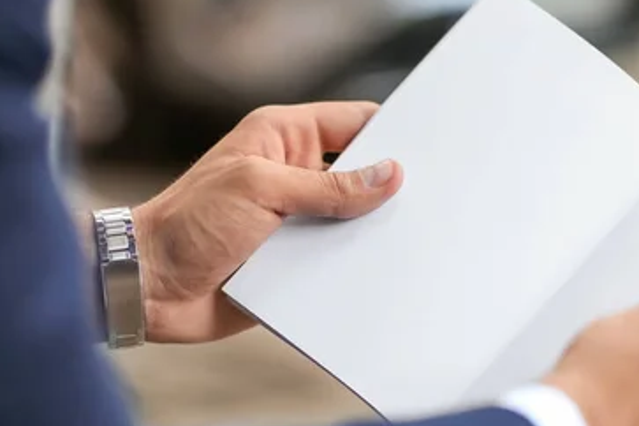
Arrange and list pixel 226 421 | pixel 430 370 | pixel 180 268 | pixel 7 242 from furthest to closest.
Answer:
1. pixel 226 421
2. pixel 180 268
3. pixel 430 370
4. pixel 7 242

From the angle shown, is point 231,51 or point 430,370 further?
point 231,51

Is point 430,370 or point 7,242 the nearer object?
point 7,242

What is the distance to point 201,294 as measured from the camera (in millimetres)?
1271

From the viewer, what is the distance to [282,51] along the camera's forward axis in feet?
11.6

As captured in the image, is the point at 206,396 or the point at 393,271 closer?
the point at 393,271

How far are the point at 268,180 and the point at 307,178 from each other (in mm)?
35

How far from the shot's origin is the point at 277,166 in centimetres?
119

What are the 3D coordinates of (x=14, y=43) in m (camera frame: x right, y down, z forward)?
(-0.13, -0.07, 0.64)

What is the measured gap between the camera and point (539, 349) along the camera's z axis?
3.22 ft

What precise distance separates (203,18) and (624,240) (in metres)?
2.71

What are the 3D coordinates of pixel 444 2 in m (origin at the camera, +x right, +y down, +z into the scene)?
(0.29, -0.48, 3.40)

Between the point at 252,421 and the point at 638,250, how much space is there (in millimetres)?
1917

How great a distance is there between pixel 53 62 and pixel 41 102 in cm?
3

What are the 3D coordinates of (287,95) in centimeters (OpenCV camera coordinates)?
(-8, -28, 358)

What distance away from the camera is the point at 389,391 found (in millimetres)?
1038

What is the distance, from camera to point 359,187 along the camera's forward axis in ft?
3.73

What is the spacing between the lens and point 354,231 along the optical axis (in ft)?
3.77

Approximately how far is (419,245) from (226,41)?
8.32 ft

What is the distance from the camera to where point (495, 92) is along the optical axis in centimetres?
115

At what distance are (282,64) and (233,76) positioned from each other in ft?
0.48

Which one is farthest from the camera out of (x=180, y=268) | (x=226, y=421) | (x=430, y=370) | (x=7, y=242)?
(x=226, y=421)

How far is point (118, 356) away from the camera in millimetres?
2867
